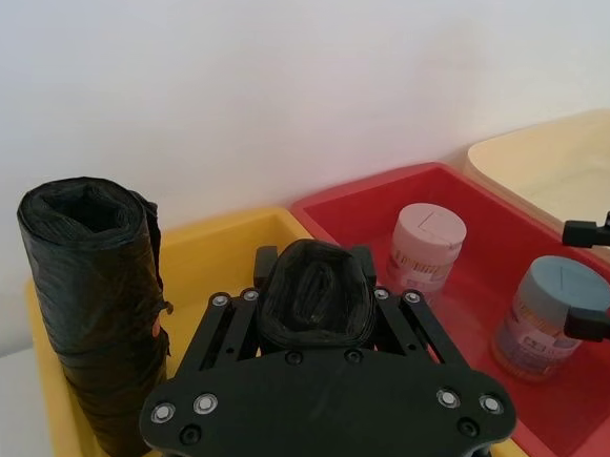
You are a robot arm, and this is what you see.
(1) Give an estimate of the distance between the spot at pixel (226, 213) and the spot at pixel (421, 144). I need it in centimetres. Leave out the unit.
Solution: 20.9
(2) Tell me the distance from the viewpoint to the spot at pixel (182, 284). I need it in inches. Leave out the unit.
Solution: 12.0
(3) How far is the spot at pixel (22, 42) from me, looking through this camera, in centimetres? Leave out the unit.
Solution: 19.6
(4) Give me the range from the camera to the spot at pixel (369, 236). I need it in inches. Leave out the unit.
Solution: 16.2
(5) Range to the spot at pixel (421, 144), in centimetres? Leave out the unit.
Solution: 41.1
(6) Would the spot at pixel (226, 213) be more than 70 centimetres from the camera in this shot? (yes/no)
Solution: No
